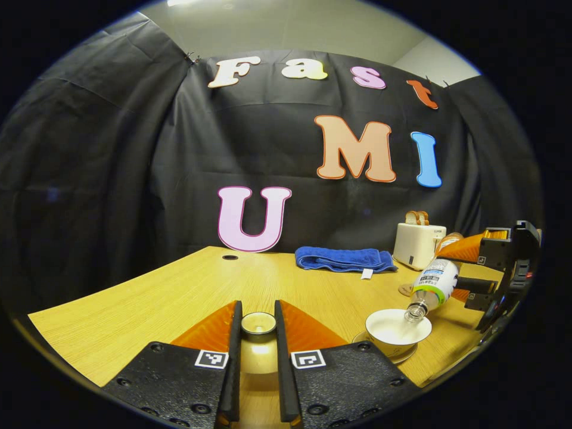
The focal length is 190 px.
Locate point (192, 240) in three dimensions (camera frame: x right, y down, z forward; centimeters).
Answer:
(-38.4, 12.3, 71.2)

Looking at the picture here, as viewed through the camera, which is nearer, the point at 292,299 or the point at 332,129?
the point at 292,299

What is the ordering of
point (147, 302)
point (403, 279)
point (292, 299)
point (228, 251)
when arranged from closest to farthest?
point (147, 302) → point (292, 299) → point (403, 279) → point (228, 251)

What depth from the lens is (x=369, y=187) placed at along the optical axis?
2.312 feet

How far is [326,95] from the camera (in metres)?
0.70

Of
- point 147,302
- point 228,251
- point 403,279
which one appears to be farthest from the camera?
point 228,251

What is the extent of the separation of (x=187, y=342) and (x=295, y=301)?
27.5cm

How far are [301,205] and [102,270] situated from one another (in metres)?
0.78

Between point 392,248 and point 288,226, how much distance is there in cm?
44.6

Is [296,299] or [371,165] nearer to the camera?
[296,299]

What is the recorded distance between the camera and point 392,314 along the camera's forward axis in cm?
17.4

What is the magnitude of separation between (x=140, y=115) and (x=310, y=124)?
0.70 metres

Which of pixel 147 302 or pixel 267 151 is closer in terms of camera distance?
pixel 147 302

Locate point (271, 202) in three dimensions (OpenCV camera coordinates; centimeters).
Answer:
(-5.3, -5.3, 73.1)

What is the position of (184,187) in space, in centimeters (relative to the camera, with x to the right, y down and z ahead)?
(-41.3, -12.9, 69.6)

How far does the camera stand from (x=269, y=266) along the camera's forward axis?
1.765 ft

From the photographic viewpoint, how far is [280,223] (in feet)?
2.38

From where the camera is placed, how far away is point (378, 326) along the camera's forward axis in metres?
0.16

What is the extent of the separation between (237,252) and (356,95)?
954 millimetres

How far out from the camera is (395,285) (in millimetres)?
388

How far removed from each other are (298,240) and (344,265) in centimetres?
24.3

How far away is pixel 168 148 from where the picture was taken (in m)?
0.64

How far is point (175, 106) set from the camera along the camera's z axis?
64.8 cm
